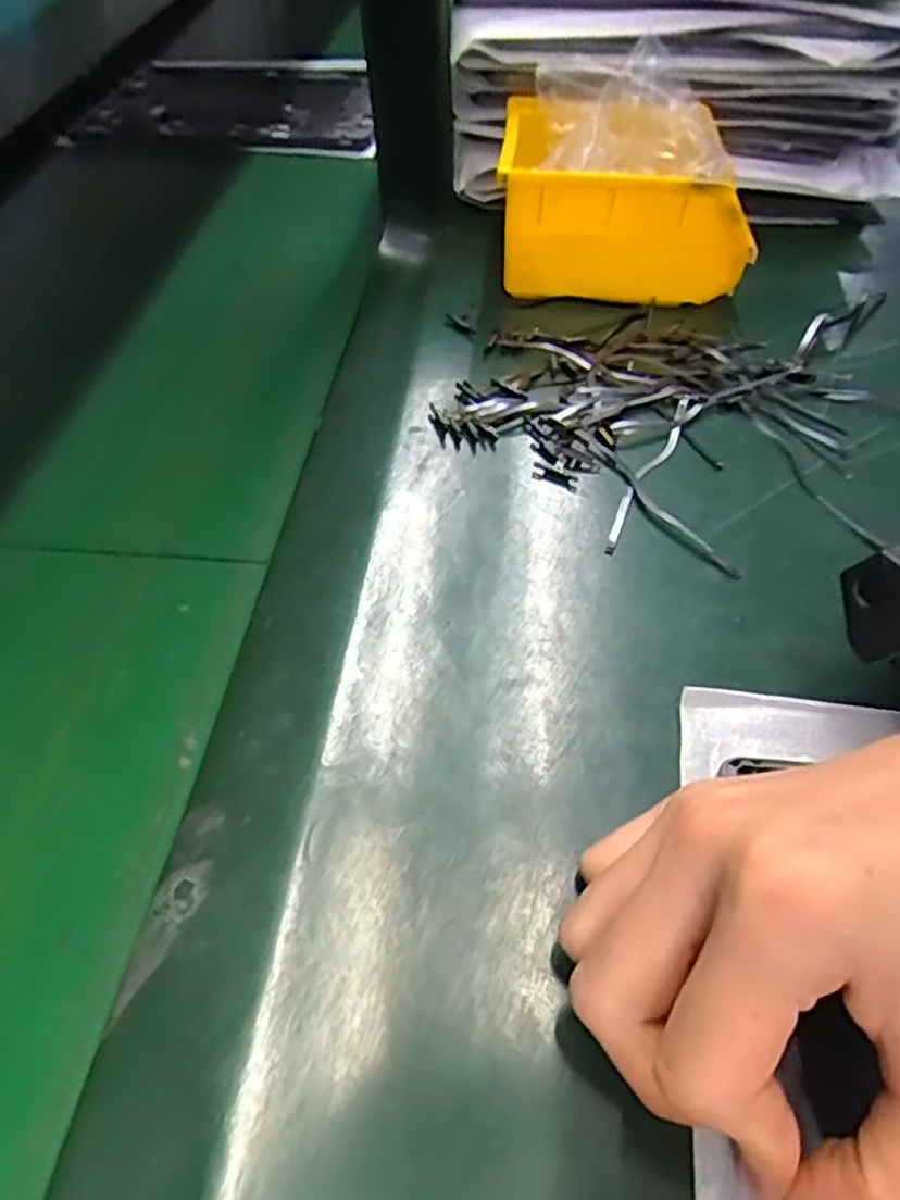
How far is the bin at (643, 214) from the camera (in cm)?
43.3
